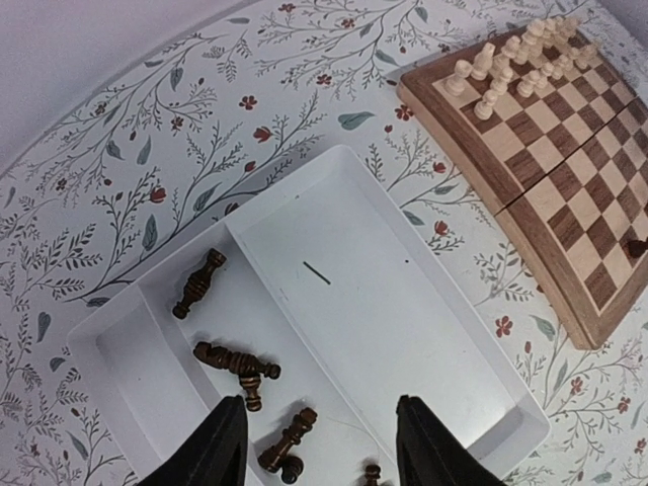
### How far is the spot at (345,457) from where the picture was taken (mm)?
About 215 mm.

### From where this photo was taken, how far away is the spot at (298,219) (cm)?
About 26.3 cm.

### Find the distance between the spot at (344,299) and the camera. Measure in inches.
About 9.7 in.

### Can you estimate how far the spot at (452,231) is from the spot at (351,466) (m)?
About 0.195 m.

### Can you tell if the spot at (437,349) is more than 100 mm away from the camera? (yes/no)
Yes.

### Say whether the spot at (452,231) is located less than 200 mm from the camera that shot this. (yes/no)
No.

